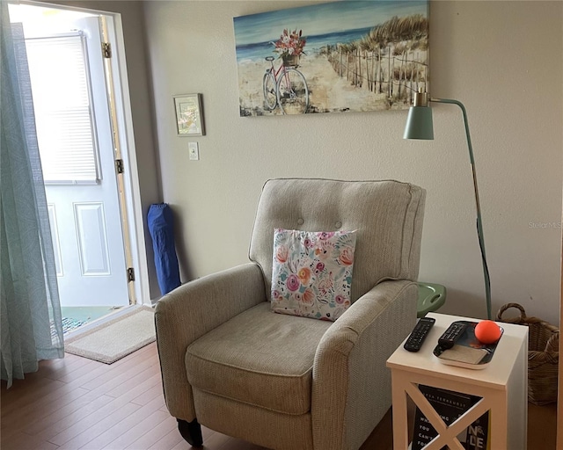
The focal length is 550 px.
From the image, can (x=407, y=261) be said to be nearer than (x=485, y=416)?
No

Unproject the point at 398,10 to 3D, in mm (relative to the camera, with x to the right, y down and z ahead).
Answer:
(545, -1006, 2557)

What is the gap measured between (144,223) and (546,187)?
7.85 feet

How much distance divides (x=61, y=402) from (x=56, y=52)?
2.16m

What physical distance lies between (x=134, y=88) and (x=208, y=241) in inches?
42.3

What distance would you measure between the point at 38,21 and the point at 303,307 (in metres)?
2.68

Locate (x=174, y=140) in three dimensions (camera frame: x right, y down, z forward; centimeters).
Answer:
(-69, -55, 353)

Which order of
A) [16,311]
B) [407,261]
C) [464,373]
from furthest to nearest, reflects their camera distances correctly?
[16,311] → [407,261] → [464,373]

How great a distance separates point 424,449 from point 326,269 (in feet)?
2.64

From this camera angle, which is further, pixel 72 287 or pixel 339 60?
pixel 72 287

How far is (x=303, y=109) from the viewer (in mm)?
2945

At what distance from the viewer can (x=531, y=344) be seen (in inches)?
97.0

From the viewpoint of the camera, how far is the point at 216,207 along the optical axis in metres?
3.45

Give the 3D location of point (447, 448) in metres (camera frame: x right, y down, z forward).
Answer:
(0.51, 0.69, 1.69)

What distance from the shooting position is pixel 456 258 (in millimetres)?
2689

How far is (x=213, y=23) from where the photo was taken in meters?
3.18

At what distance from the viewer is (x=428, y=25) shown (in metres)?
2.52

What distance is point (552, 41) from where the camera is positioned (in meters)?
2.29

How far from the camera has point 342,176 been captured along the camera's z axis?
2941 mm

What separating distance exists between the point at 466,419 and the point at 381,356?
1.48 feet

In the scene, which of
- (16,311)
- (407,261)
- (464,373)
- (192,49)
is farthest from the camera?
(192,49)

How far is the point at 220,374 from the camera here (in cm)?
190

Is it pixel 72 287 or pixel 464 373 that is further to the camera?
pixel 72 287
